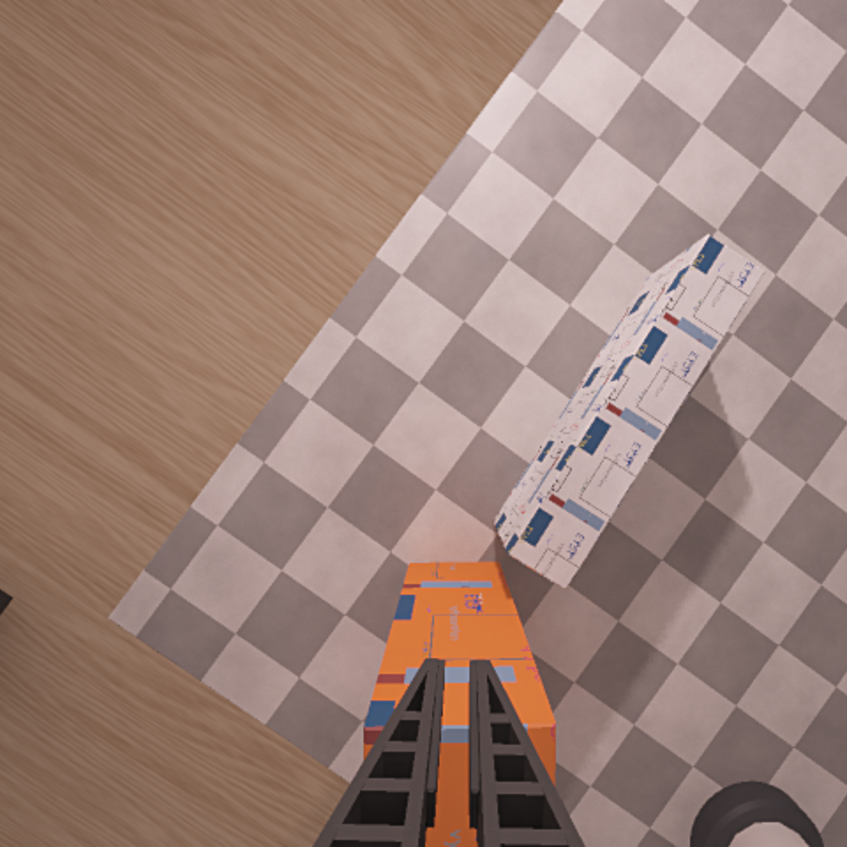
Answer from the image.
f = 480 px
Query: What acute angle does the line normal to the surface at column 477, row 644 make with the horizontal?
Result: 0°.
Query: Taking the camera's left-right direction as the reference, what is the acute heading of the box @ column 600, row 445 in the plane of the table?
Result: 58°.
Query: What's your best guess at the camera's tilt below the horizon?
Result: 87°.
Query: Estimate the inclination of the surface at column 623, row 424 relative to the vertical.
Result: 90°.
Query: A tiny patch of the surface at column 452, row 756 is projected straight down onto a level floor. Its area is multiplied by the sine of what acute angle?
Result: 90°.
